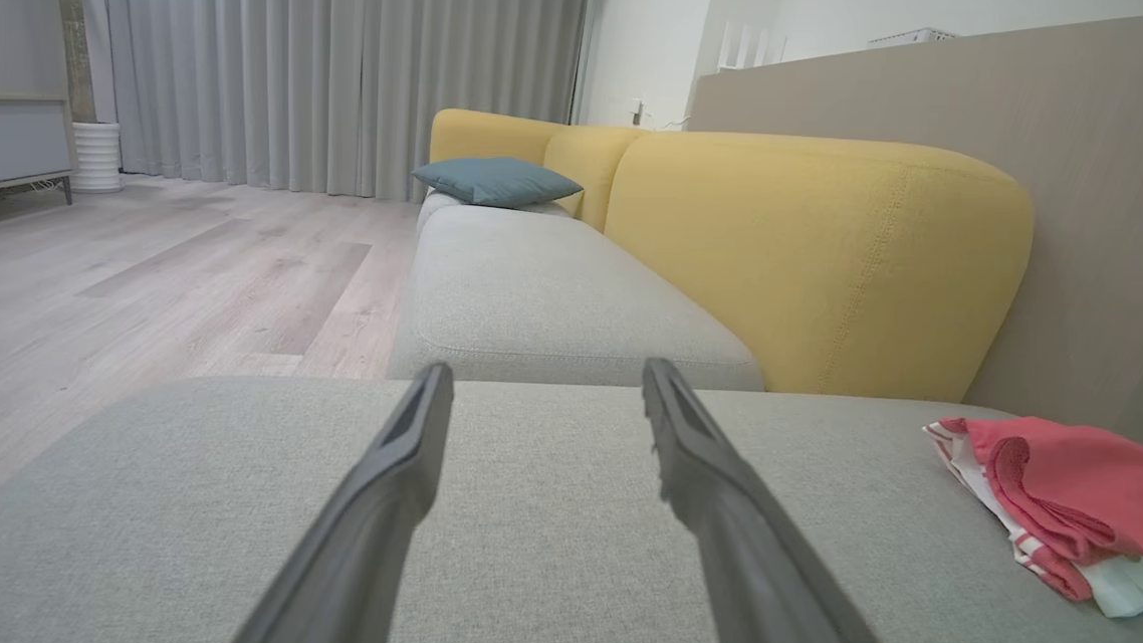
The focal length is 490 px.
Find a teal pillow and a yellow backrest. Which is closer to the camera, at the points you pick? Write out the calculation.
Teal pillow: at (488, 182), depth ≈ 169.6 cm
Yellow backrest: at (846, 244), depth ≈ 68.3 cm
Compare the depths: 68.3 < 169.6
Answer: yellow backrest
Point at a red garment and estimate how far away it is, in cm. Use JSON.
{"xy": [1091, 488], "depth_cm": 34.1}
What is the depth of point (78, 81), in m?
2.449
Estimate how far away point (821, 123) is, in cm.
117.9
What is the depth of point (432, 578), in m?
0.266
